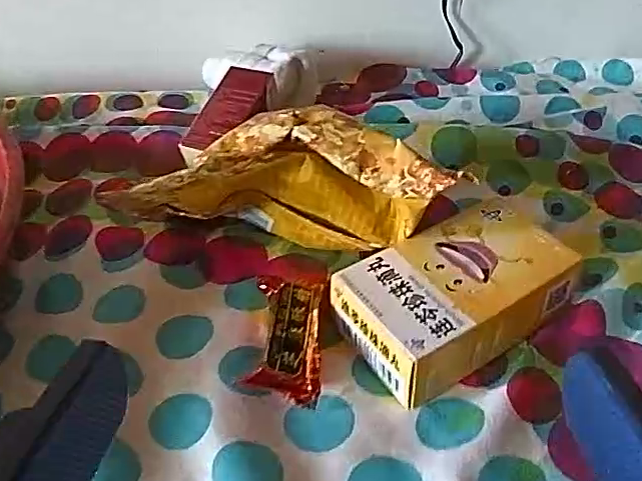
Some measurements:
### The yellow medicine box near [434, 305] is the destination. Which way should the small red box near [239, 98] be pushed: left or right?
right

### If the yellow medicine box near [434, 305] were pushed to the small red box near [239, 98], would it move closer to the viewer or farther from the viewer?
farther

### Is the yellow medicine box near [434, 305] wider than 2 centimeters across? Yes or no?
yes

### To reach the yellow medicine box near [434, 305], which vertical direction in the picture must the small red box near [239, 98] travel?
down

